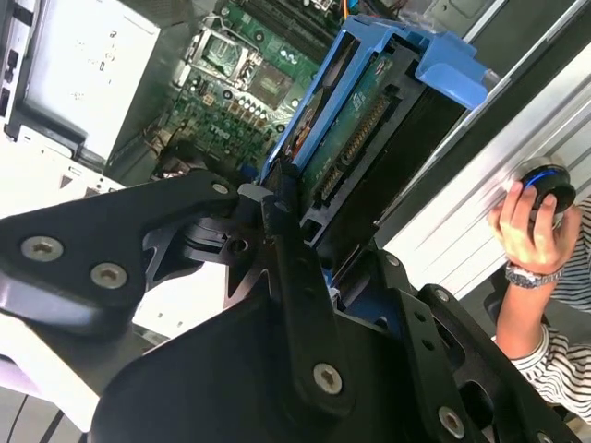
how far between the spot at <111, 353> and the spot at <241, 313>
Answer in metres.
0.025
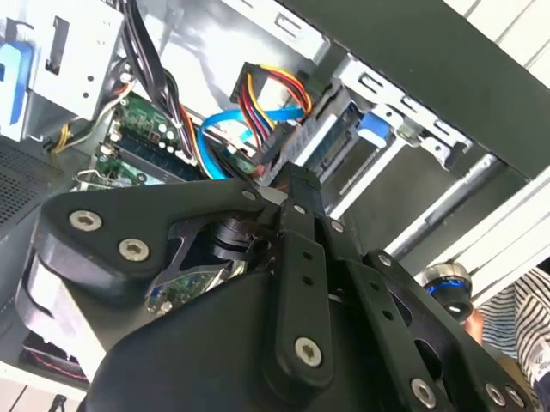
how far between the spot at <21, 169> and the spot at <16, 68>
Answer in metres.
0.189
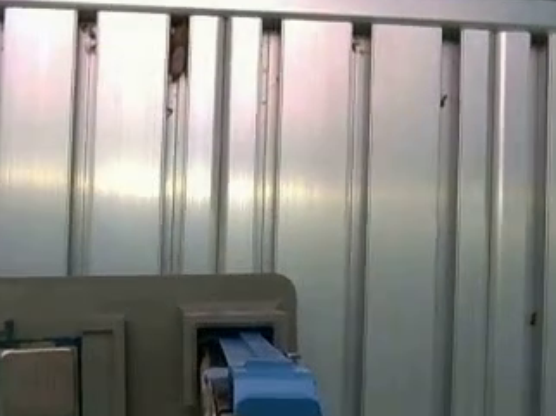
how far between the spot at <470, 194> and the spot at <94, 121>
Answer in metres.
0.168
